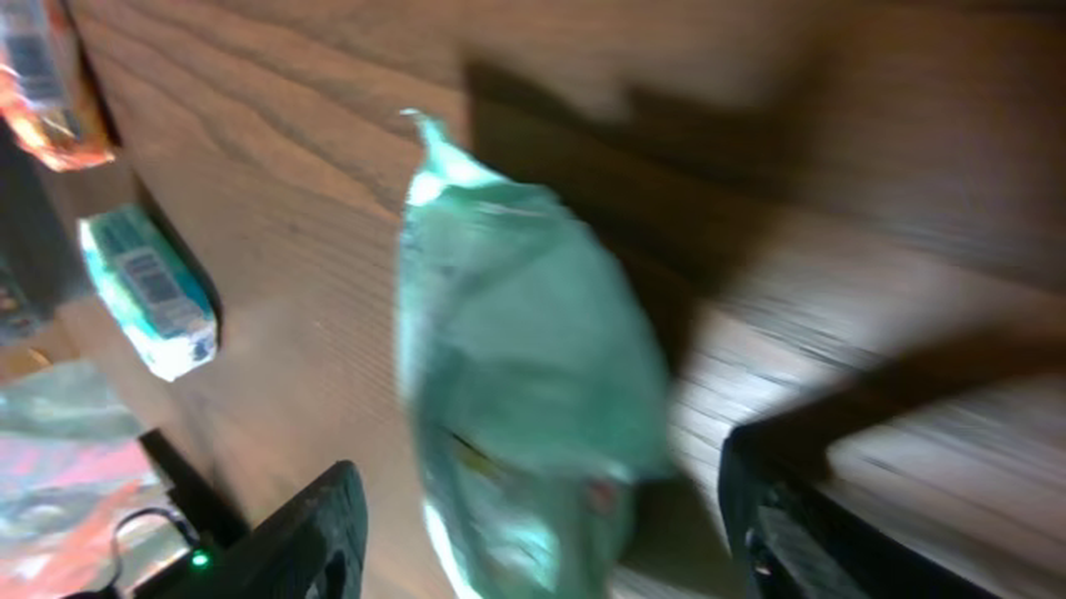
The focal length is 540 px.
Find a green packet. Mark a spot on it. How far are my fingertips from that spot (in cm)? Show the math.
Where the fingertips would meet: pixel (527, 495), depth ≈ 9.5 cm
Green packet: pixel (154, 297), depth ≈ 24.4 cm
Forward = object depth − fingertip depth = 24.4 − 9.5 = 14.9 cm
Right of the fingertips ≈ -17.0 cm
Down from the fingertips ≈ -3.5 cm
Total distance = √(forward² + right² + down²) = √(14.9² + (-17.0)² + (-3.5)²) = 22.9 cm
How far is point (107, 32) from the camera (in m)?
0.202
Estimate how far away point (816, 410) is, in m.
0.080
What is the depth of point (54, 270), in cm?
45.5
